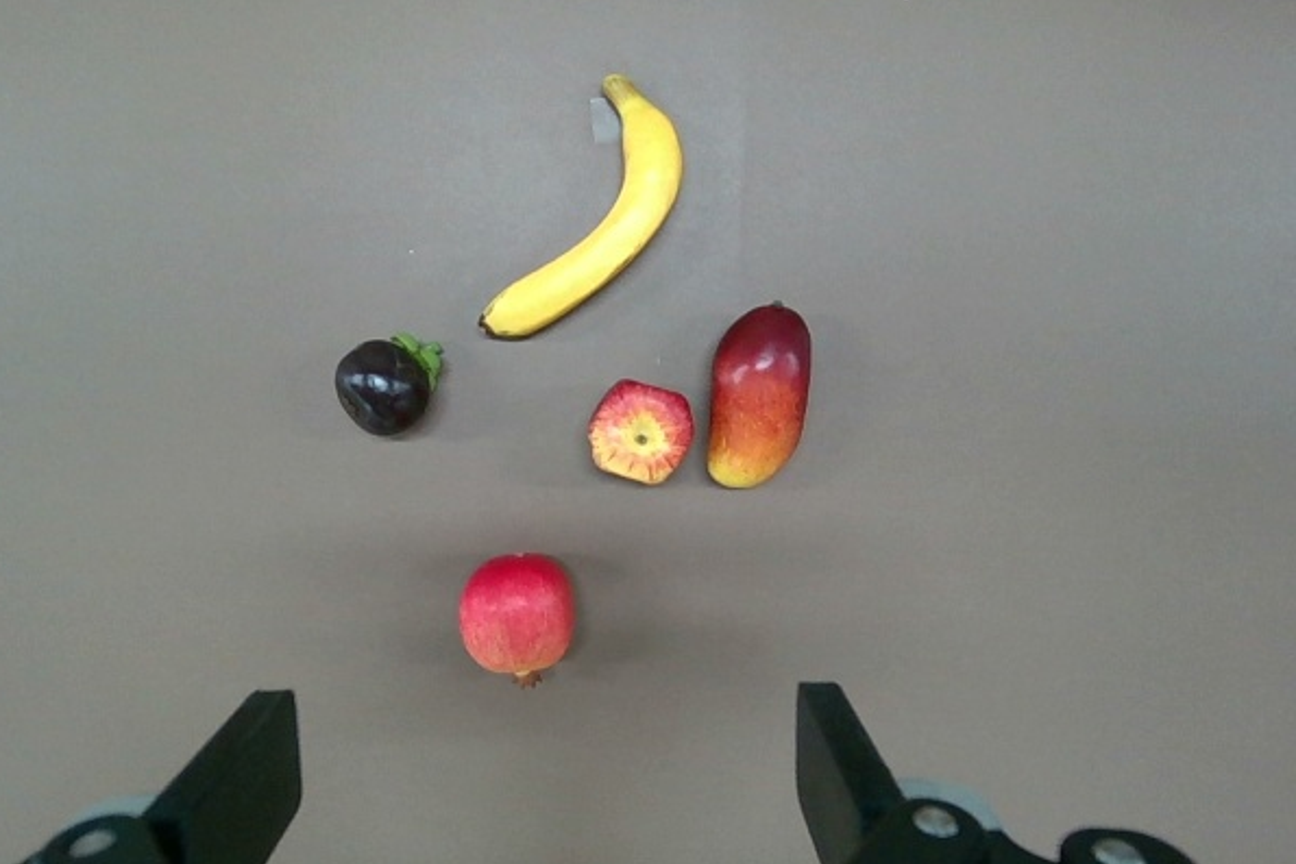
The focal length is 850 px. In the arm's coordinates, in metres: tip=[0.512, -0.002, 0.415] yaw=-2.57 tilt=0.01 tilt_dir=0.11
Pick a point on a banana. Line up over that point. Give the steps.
Banana: pixel (563, 284)
Where the gripper would land: (597, 438)
Gap right in the picture ~ -0.020 m
Gap up in the picture ~ 0.097 m
Picture right, in the arm's axes = (cos(yaw), sin(yaw)) = (cos(-2.57), sin(-2.57)) = (-0.841, -0.541)
Picture up, in the arm's axes = (-sin(yaw), cos(yaw)) = (0.541, -0.841)
Move = gap right * picture right + gap up * picture up = -0.020 * (-0.841, -0.541) + 0.097 * (0.541, -0.841) = (0.069, -0.071) m
New position = tip + move = (0.512, -0.002) + (0.069, -0.071) = (0.581, -0.073) m
Distance to move = sqrt(0.069**2 + (-0.071)**2) = 0.099 m
Lined up before moving (within 0.02 m)? 0.099 >= 0.02, so no
